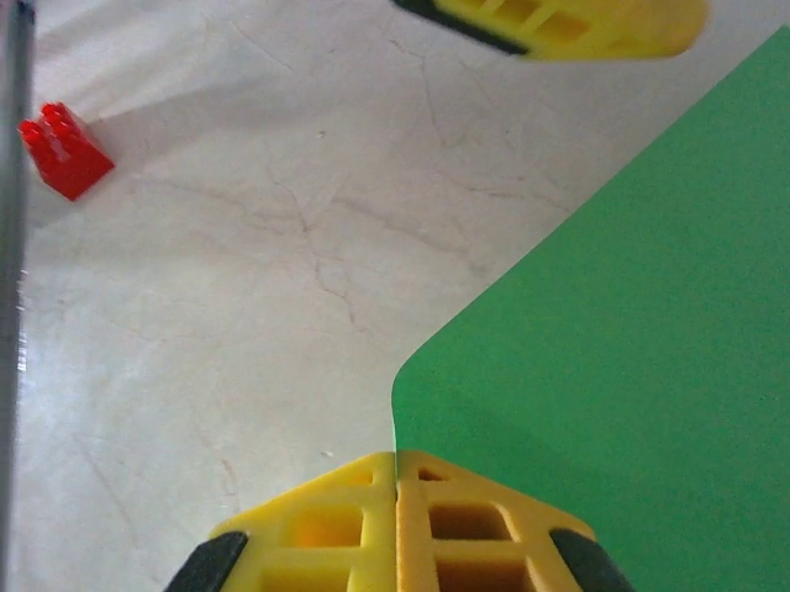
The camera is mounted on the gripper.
Operator: How long is the red block in reality (cm)? No need to be exact.
Robot: Roughly 5cm.
Operator: Give me the width of the red block, please. [cm] No need to be exact.
Robot: Somewhere near 3cm.
